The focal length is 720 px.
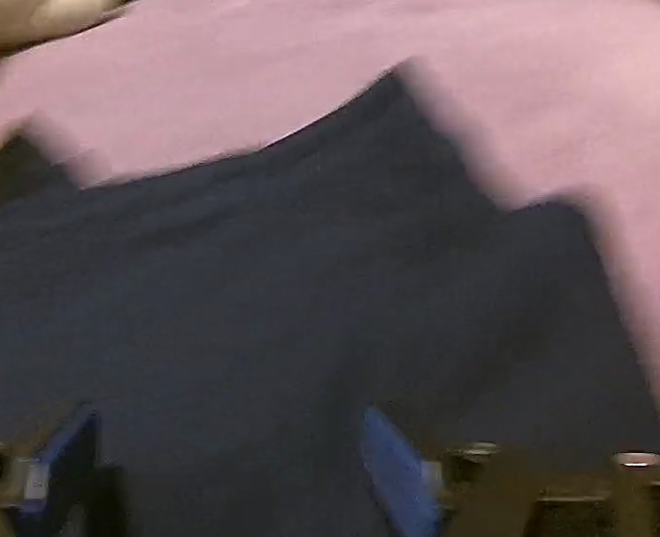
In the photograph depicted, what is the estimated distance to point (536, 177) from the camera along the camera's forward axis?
0.338m

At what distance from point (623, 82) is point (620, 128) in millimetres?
61

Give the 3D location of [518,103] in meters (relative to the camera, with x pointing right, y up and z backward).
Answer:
(0.113, 0.095, -0.403)

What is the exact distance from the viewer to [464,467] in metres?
0.096

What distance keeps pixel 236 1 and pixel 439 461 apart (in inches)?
25.00

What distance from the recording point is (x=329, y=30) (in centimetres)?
54.7

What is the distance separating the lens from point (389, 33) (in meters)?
0.523

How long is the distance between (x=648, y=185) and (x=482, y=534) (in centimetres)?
28.8

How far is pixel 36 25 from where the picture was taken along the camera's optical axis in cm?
66.9

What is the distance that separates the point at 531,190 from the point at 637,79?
145mm

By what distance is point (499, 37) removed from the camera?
0.485m

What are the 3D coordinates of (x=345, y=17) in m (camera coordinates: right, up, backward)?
(0.016, 0.205, -0.564)

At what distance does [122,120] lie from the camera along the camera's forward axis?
48.1cm

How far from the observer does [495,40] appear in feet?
1.580

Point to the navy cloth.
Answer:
(123, 287)
